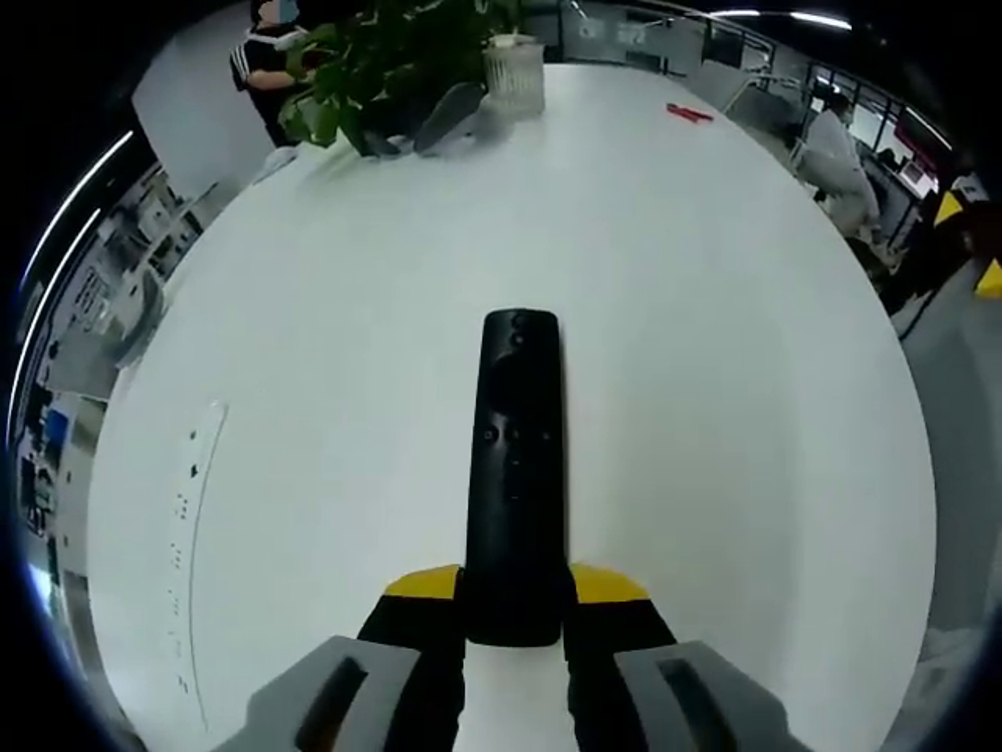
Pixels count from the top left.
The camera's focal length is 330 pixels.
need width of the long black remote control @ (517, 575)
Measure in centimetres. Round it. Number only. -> 4
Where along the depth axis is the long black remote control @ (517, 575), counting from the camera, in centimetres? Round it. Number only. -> 10
